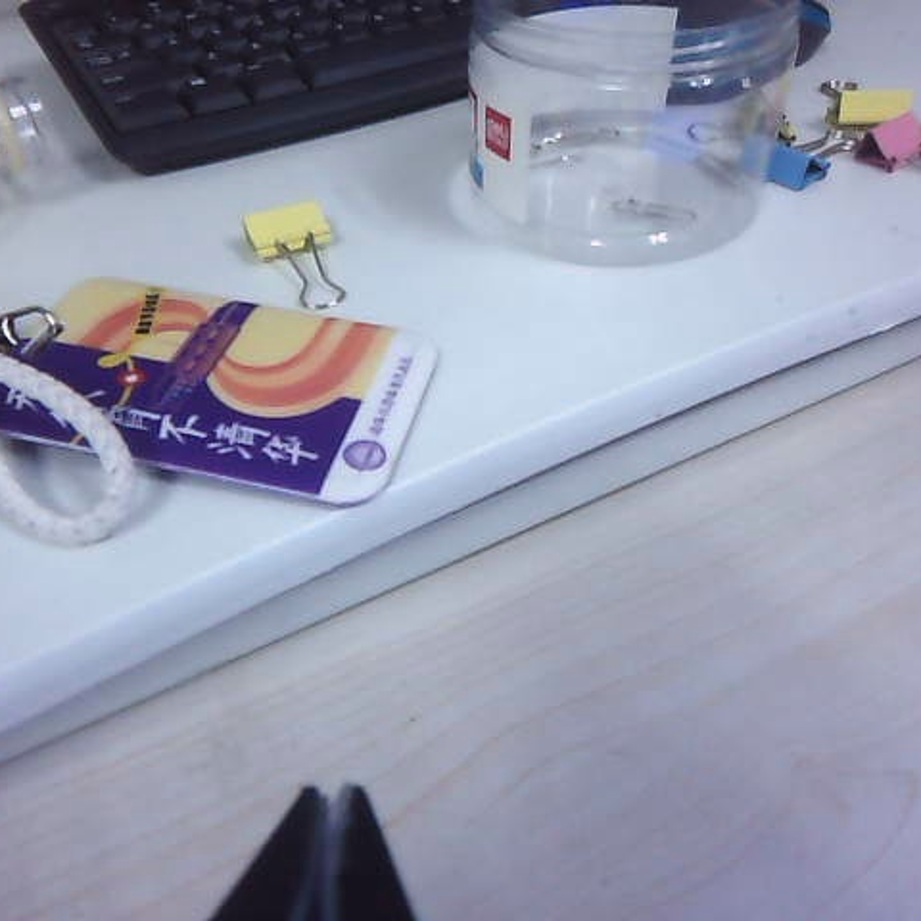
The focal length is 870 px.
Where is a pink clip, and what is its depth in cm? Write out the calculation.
Pixel: (895, 142)
Endpoints: (880, 124), (901, 165)
Apparent size = √((901 − 880)² + (165 − 124)²) = 46 px
True size ≈ 1.7 cm
Depth = focal length × true size / apparent size = 870 × 1.7 / 46 = 32.2 cm
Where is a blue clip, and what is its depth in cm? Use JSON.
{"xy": [793, 167], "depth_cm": 30.1}
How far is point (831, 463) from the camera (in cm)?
28.7
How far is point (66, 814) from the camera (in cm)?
21.2
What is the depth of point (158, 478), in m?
0.210
